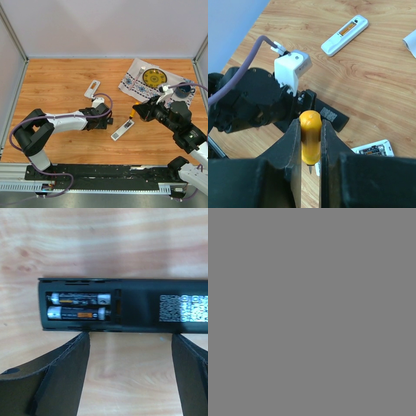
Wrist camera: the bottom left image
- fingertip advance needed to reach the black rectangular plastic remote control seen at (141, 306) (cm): 0.7
